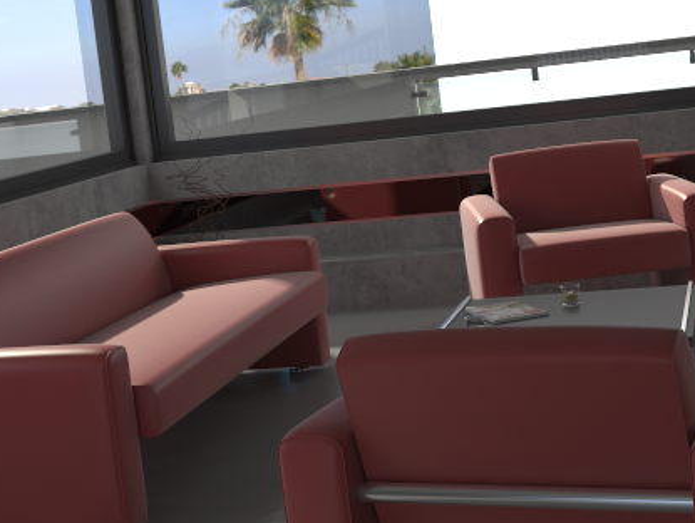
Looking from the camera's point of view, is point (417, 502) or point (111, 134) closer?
point (417, 502)

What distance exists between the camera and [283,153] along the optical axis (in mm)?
9256

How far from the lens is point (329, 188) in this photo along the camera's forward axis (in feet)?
30.3

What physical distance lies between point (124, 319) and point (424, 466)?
3.26 metres

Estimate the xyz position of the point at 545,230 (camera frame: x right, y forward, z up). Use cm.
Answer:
(102, 776, 16)

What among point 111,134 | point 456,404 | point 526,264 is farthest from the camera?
point 111,134

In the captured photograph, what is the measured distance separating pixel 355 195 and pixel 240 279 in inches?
82.3

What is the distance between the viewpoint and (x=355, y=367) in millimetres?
3483

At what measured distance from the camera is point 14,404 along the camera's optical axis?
4.98m

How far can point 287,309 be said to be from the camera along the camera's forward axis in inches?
257

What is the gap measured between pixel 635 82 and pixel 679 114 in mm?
363

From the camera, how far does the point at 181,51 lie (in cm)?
951

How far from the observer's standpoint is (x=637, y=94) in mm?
8798

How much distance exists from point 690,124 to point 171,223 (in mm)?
3283

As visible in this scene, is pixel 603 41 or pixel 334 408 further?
pixel 603 41

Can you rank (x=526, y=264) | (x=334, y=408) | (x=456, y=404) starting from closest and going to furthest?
1. (x=456, y=404)
2. (x=334, y=408)
3. (x=526, y=264)

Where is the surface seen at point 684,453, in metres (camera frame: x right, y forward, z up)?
(0.72, 3.27, -0.41)

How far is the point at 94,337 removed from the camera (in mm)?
6173

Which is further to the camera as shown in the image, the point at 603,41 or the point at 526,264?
the point at 603,41

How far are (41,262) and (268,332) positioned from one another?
1.01m

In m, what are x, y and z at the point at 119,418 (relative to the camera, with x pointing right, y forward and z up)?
(-0.76, 4.94, -0.52)

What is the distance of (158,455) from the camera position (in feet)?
20.1

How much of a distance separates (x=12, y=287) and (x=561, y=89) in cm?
416
